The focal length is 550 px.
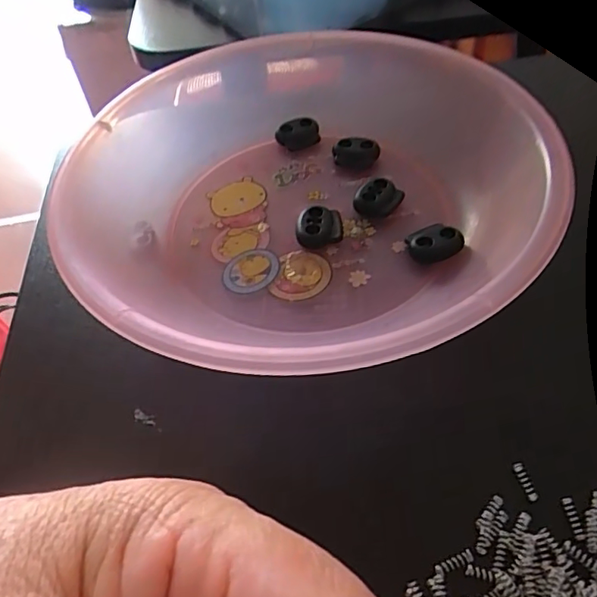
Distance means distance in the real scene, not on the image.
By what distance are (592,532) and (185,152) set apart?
22.9 centimetres

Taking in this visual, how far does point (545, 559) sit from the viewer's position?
0.15 m

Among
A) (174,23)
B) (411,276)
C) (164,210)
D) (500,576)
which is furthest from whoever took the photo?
(174,23)

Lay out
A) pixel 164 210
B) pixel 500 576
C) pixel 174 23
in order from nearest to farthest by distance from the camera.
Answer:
pixel 500 576, pixel 164 210, pixel 174 23

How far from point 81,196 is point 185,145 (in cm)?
7.4

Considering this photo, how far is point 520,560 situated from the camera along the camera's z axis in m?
0.15

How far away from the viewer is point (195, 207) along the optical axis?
250 mm

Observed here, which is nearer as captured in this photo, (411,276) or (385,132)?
(411,276)

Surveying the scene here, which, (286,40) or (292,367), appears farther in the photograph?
(286,40)

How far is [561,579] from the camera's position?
14.3 centimetres

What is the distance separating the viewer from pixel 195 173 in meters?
0.27

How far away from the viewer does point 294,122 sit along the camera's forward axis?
0.27 meters

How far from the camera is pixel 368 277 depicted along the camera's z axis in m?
0.21

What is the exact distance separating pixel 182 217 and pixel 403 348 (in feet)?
0.44

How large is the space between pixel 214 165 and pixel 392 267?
107 millimetres

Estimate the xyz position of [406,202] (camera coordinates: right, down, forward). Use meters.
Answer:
(0.046, -0.041, 0.236)

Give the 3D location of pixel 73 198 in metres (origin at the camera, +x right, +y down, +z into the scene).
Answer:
(-0.088, -0.039, 0.215)

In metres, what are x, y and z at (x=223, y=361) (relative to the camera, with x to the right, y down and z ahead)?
(-0.021, 0.018, 0.155)

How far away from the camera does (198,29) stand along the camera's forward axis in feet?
1.29

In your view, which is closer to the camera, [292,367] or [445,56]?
[292,367]

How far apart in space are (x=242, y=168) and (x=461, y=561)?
0.19 meters

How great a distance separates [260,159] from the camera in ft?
0.88
